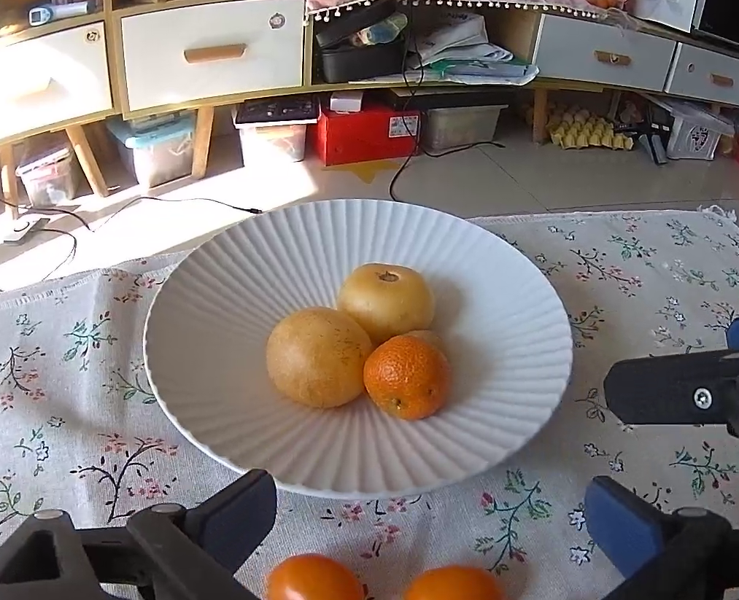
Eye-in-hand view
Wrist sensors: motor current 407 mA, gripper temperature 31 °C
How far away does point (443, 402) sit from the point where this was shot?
24.9 centimeters.
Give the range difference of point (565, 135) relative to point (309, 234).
105.1 centimeters.
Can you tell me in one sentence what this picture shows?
A ribbed white plate holding a few pieces of fruit sits on a floral cloth, with gripper jaws in the foreground and low cabinets with things stored under them in the background.
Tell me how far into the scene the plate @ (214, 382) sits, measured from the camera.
24.2 centimeters.
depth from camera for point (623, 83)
126.8 centimeters.
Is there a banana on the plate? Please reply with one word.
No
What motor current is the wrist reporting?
The motor current is 407 mA.
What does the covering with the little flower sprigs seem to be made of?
Woven fabric
